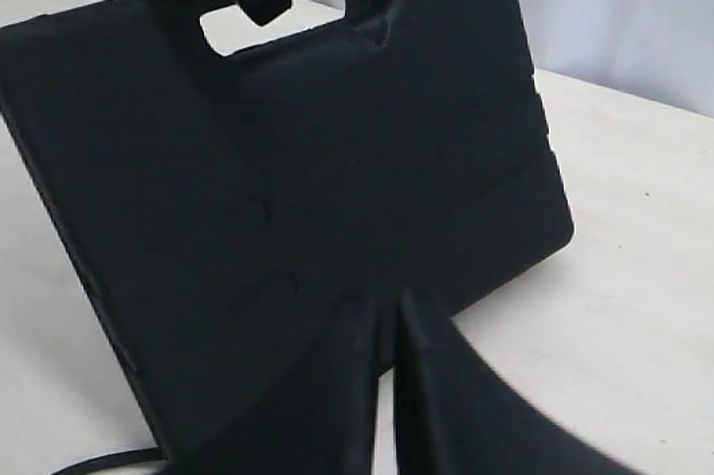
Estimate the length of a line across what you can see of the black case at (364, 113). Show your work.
Actual size ≈ 25.1 cm
Endpoints: (69, 252), (525, 39)
Size in the image = √((525 − 69)² + (252 − 39)²) = 503 px
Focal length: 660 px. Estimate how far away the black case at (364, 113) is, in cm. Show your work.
Distance = focal length × actual size ÷ size in the image = 660 × 25.1 ÷ 503 = 32.9 cm
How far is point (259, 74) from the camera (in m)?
0.29
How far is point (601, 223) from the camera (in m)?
0.49
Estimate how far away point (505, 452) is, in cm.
6.6
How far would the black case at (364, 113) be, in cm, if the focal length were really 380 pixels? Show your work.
Distance = focal length × actual size ÷ size in the image = 380 × 25.1 ÷ 503 = 19.0 cm
